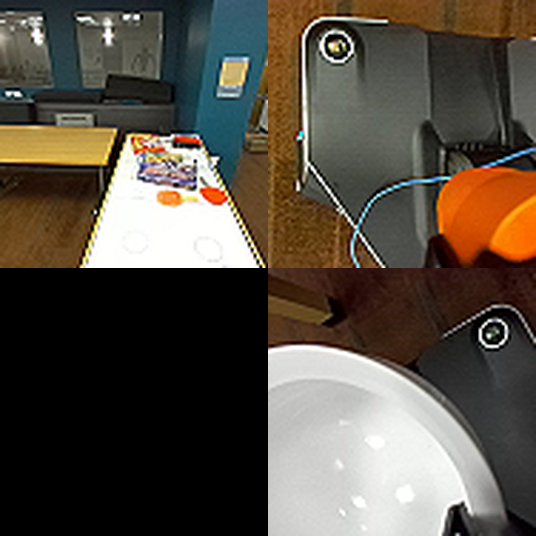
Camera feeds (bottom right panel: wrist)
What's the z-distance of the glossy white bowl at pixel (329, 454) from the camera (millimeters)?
175 mm
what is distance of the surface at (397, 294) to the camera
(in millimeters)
870 mm
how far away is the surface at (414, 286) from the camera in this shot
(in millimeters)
832 mm
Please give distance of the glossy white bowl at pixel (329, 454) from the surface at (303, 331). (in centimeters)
107.2 cm
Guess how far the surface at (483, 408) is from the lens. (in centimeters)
46.1 cm
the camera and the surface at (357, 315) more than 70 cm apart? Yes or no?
yes
